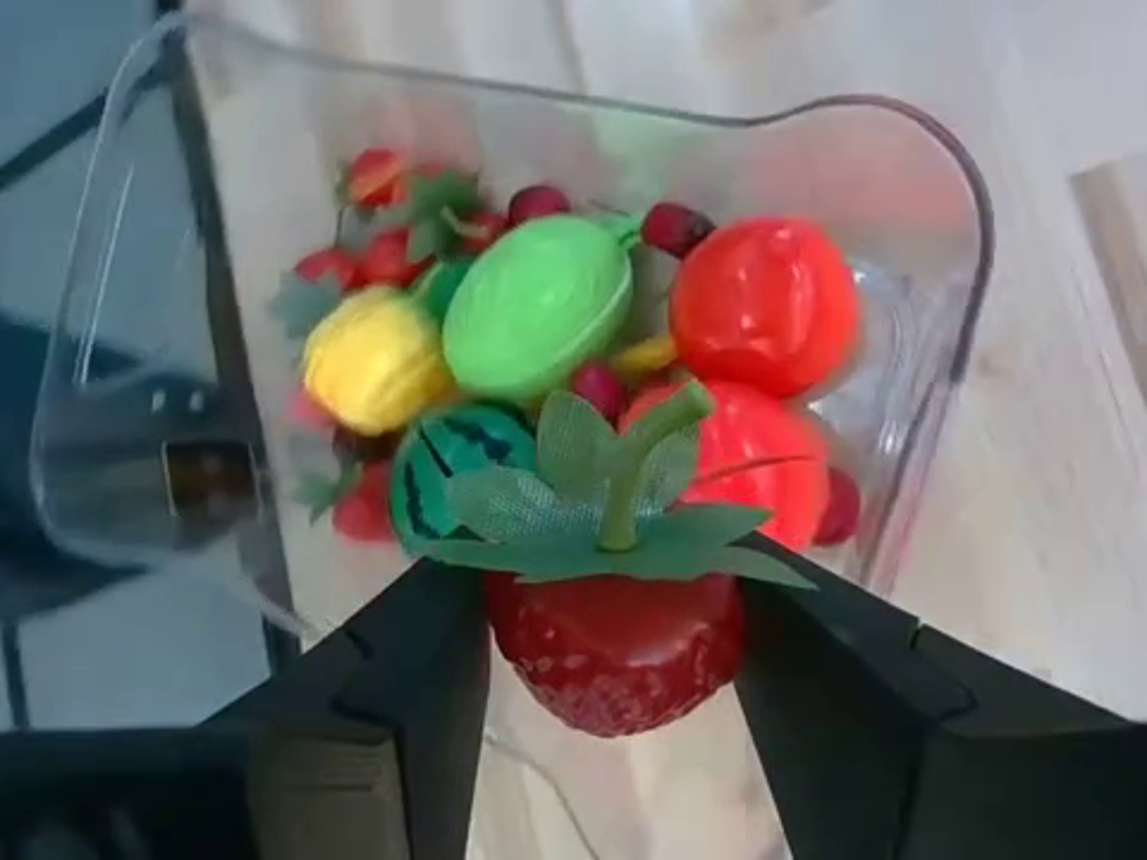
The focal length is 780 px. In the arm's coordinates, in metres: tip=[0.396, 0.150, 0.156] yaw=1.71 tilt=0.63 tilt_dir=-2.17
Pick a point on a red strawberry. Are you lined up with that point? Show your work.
Red strawberry: pixel (612, 643)
Spot straight below the gripper: (625, 557)
Error right in the picture ≈ 0.008 m
Error up in the picture ≈ -0.007 m
Picture right, in the arm's axes = (cos(yaw), sin(yaw)) = (cos(1.71), sin(1.71)) = (-0.139, 0.990)
Picture up, in the arm's axes = (-sin(yaw), cos(yaw)) = (-0.990, -0.139)
Move = error right * picture right + error up * picture up = 0.008 * (-0.139, 0.990) + (-0.007) * (-0.990, -0.139) = (0.006, 0.009) m
New position = tip + move = (0.396, 0.150) + (0.006, 0.009) = (0.402, 0.159) m
Length of the move = sqrt(0.006^2 + 0.009^2) = 0.011 m
Lined up (within 0.02 m)? 0.011 < 0.02, so yes
